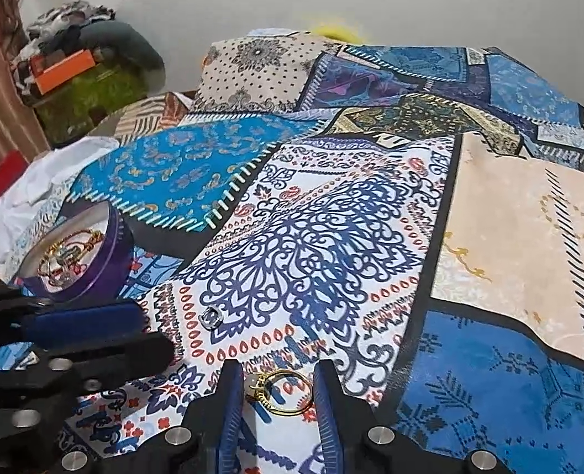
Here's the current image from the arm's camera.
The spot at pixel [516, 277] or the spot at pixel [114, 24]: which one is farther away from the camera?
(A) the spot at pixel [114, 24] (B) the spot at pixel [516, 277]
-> (A) the spot at pixel [114, 24]
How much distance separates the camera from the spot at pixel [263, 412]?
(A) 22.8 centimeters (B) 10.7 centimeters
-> (B) 10.7 centimeters
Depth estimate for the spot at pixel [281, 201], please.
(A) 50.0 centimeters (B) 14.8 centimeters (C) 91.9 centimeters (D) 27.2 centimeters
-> (D) 27.2 centimeters
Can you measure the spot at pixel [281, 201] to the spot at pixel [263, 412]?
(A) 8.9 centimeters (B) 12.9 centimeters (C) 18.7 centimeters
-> (C) 18.7 centimeters
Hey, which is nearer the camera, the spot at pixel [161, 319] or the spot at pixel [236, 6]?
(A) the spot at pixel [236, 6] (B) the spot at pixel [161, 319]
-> (B) the spot at pixel [161, 319]
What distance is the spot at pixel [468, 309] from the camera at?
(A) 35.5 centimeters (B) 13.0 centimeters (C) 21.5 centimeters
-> (B) 13.0 centimeters
